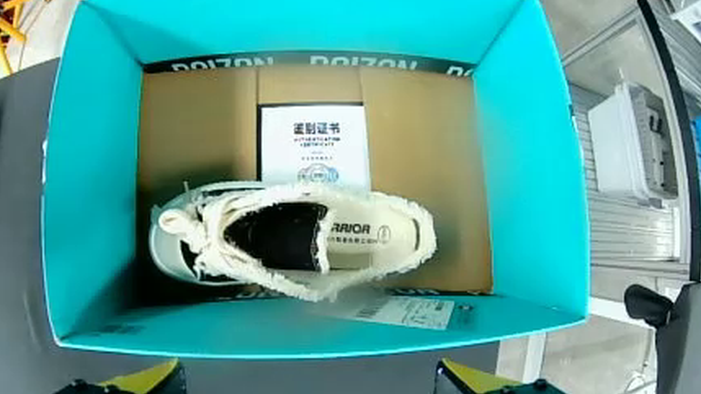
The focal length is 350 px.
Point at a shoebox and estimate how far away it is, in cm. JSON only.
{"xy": [159, 95], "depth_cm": 33.9}
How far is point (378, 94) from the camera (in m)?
0.345
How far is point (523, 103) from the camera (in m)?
0.258
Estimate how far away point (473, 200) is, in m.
0.345
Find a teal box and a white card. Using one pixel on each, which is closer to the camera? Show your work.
Teal box: pixel (337, 8), depth ≈ 25.8 cm
White card: pixel (308, 143), depth ≈ 34.6 cm
Comparison: 25.8 < 34.6
Closer: teal box
